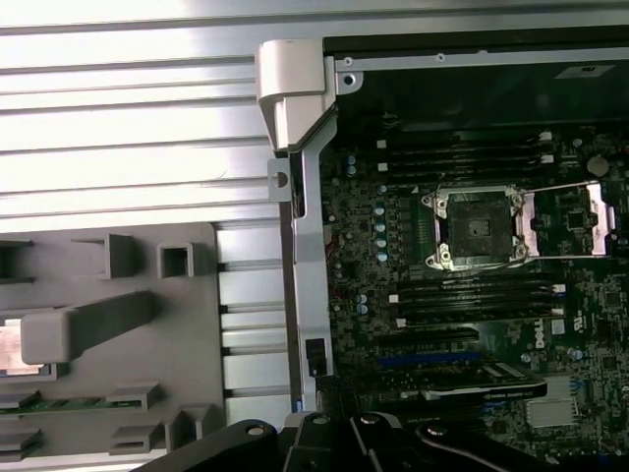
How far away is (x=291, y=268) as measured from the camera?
1.153ft

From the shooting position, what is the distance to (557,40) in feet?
0.675

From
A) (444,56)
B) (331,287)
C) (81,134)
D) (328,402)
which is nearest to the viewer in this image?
(328,402)

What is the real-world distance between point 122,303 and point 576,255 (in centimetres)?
39.9

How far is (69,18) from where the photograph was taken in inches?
14.75

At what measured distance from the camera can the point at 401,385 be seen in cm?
29.3

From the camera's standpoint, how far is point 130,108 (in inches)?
14.71

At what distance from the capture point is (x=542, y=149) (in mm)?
345

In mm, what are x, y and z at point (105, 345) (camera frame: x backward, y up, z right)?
(-361, -98, -193)

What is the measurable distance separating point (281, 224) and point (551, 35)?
0.770ft

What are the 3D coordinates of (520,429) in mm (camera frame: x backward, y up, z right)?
(-352, -173, 190)

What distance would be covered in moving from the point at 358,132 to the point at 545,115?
0.162 m

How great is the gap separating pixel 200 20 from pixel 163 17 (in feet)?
0.116

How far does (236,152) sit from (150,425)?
0.869 ft

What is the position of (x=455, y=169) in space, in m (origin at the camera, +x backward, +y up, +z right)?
(-0.354, 0.064, 0.130)

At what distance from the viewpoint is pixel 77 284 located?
1.184ft

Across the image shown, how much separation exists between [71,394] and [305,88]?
1.143ft

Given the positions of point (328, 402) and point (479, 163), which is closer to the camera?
point (328, 402)

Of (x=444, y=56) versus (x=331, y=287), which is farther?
(x=331, y=287)

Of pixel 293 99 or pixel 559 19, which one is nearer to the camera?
pixel 293 99

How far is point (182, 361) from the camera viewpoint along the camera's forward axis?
1.187ft

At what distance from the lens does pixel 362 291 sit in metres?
0.351

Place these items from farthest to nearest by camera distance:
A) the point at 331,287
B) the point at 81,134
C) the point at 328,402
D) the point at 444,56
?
the point at 81,134 > the point at 331,287 > the point at 444,56 > the point at 328,402
